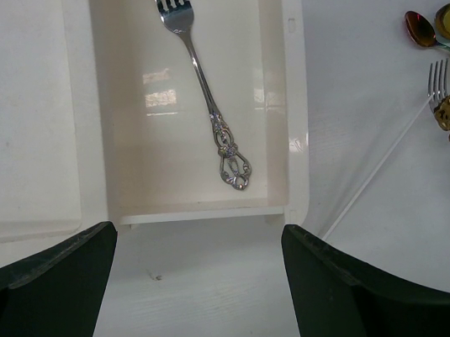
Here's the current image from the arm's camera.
the silver fork located at (175, 8) from gripper fingertips - 0.200 metres
